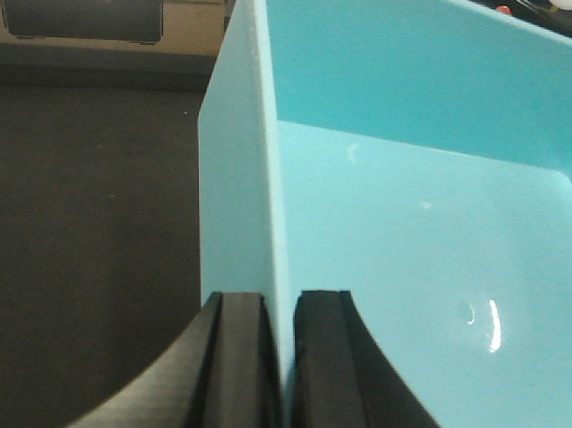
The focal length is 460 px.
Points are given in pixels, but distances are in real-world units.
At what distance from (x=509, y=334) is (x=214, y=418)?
0.773 feet

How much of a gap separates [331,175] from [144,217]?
0.467 m

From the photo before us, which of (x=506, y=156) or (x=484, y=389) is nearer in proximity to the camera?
(x=484, y=389)

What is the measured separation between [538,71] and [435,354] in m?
0.160

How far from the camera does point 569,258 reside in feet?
1.014

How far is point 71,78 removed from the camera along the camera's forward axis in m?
0.760

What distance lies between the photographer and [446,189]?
0.277 m

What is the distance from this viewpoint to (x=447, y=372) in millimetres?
234

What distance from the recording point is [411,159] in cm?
27.4

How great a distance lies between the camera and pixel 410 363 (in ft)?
0.737

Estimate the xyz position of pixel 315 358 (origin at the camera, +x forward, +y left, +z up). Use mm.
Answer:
(84, -5, -26)

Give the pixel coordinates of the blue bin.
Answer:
[424,248]

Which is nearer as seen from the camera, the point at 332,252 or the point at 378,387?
the point at 378,387

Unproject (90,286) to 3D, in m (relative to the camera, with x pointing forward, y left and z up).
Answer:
(0.550, 0.232, -0.087)

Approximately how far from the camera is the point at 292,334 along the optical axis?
96 mm

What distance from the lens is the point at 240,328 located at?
95 mm

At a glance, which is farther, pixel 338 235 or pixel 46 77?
pixel 46 77
